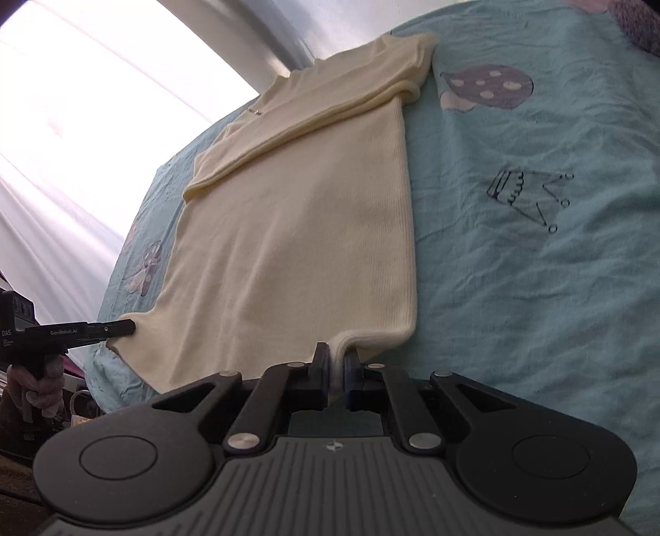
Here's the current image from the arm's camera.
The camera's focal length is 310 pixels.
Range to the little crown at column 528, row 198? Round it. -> 0.17 metres
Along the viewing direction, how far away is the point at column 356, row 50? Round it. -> 0.38 metres
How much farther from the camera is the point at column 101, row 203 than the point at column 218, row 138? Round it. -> 0.29 metres
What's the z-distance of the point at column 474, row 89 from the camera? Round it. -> 0.23 metres
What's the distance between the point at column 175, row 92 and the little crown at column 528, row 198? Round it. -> 0.76 metres
